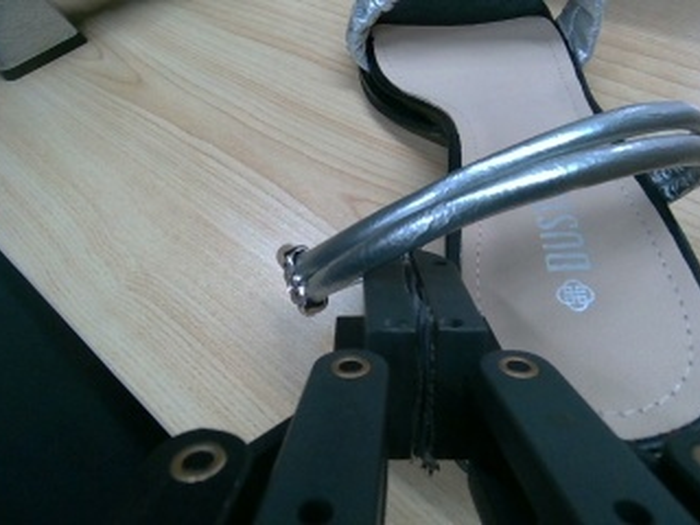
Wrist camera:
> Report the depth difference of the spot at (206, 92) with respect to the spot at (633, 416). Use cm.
14.2 centimeters.
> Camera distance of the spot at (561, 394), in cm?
6.4 centimeters.
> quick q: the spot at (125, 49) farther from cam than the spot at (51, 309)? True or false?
True.
